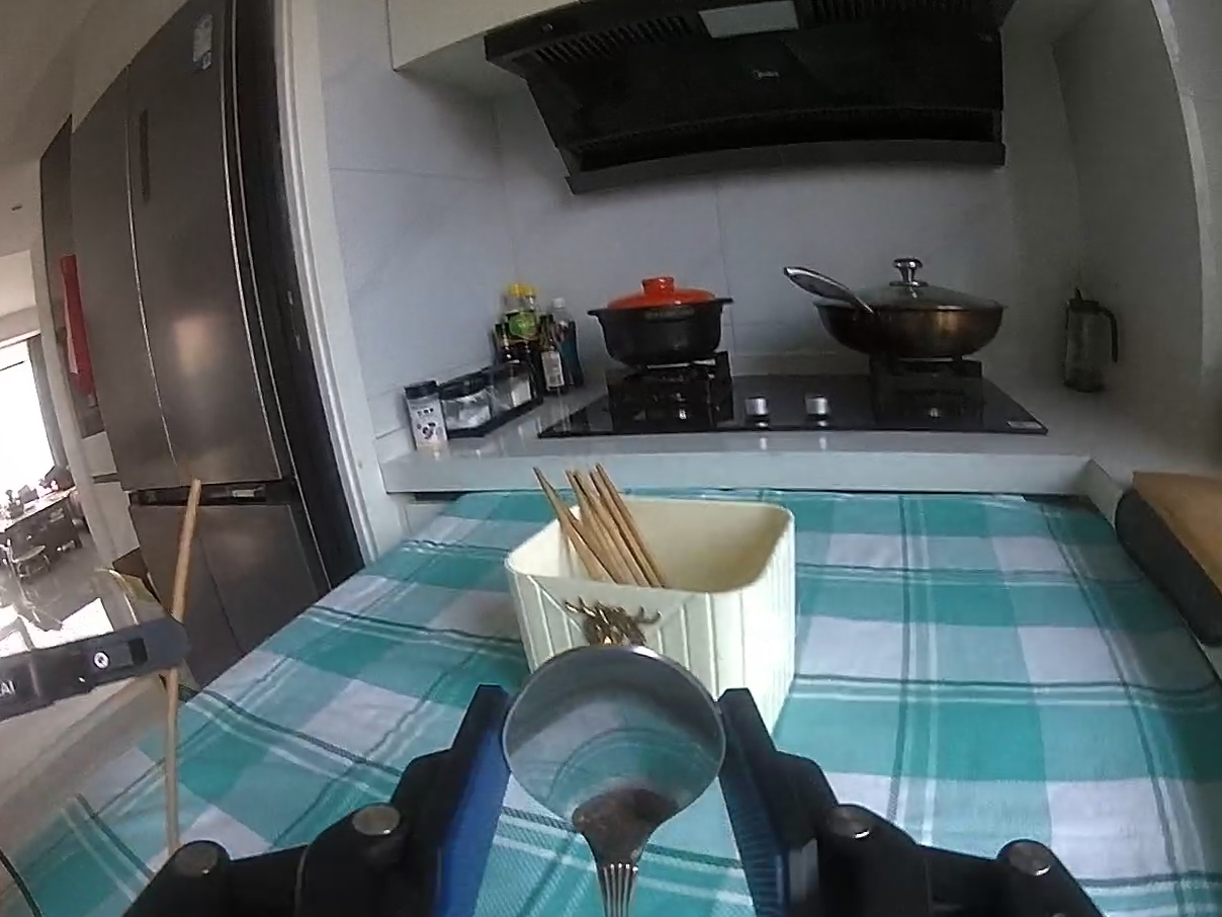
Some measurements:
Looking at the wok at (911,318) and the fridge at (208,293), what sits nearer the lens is the wok.
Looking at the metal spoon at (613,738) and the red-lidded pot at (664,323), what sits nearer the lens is the metal spoon.
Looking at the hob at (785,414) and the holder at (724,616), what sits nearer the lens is the holder.
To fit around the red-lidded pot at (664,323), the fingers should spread 20.5 centimeters.
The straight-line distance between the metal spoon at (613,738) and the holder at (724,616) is 20.3 centimeters.
